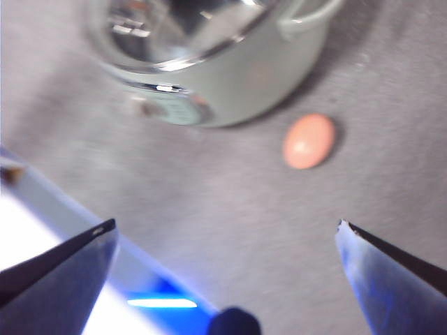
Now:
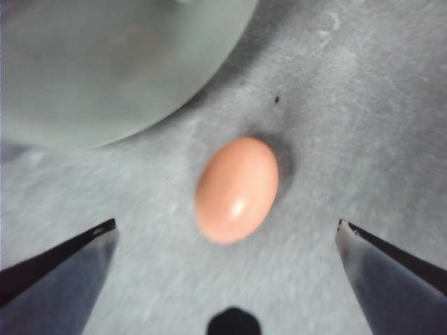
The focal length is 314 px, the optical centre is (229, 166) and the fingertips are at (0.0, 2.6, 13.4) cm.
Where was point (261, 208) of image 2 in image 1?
[321, 150]
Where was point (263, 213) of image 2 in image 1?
[322, 154]
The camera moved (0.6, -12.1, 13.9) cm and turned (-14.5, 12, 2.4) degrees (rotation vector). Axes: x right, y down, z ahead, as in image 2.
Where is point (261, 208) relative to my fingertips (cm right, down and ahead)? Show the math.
In image 1: (321, 150)
Lens distortion: small
Without the rotation = (321, 150) rotated by (14.5, -12, -2.4) degrees = (253, 67)
Parallax in y = 67 − 208 = -141 px
Pixels from centre = 67 − 166 = -99 px
Depth = (focal length × move down − pixels from centre × move ahead) ÷ parallax = (314 × (-12.1) − (-99) × 13.9) ÷ (-141) = (-3799.4 − (-1376.1)) ÷ (-141) = -2423.3 ÷ (-141) = 17.2 cm
Right of the camera = (x − centre x) × depth ÷ focal length = (261 − 229) × 17.2 ÷ 314 = 1.8 cm
Down from the camera = (y − centre y) × depth ÷ focal length = (208 − 166) × 17.2 ÷ 314 = 2.3 cm
From the fingertips = (right, down, depth) − fingertips = (1.8, 2.3, 17.2) − (0.0, 2.6, 13.4) = (1.8, -0.3, 3.8) cm
Would the fingertips close on that exact spot? no
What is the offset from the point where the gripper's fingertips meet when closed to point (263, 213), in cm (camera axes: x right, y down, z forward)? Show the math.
In image 1: (322, 154)
Lens distortion: small
Without the rotation = (322, 154) rotated by (14.5, -12, -2.4) degrees = (254, 71)
Parallax in y = 71 − 213 = -142 px
Pixels from centre = 71 − 166 = -95 px
Depth = (focal length × move down − pixels from centre × move ahead) ÷ parallax = (314 × (-12.1) − (-95) × 13.9) ÷ (-142) = (-3799.4 − (-1320.5)) ÷ (-142) = -2478.9 ÷ (-142) = 17.5 cm
Right of the camera = (x − centre x) × depth ÷ focal length = (263 − 229) × 17.5 ÷ 314 = 1.9 cm
Down from the camera = (y − centre y) × depth ÷ focal length = (213 − 166) × 17.5 ÷ 314 = 2.6 cm
From the fingertips = (right, down, depth) − fingertips = (1.9, 2.6, 17.5) − (0.0, 2.6, 13.4) = (1.9, 0.0, 4.1) cm
Would the fingertips close on that exact spot? no
